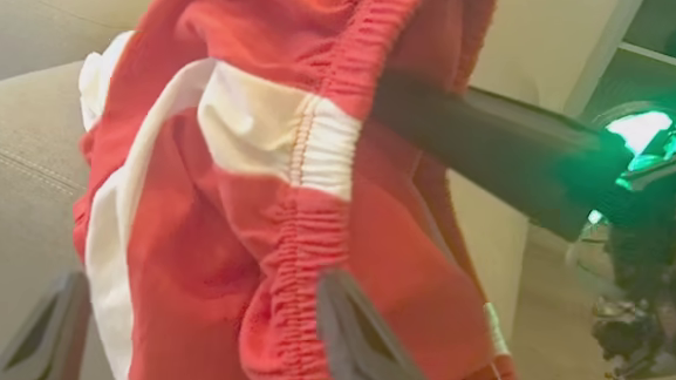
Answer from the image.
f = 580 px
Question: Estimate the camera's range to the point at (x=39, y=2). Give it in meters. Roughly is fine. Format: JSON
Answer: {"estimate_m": 0.91}

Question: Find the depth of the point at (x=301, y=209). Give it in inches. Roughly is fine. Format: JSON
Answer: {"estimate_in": 6}

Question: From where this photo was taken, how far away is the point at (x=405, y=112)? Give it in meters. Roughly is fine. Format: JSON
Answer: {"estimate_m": 0.18}

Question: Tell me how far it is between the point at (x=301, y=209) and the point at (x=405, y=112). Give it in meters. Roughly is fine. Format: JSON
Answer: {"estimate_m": 0.06}

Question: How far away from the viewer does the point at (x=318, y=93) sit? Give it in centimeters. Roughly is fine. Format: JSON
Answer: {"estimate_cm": 15}

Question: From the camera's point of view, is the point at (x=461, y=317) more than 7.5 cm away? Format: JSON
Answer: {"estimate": true}

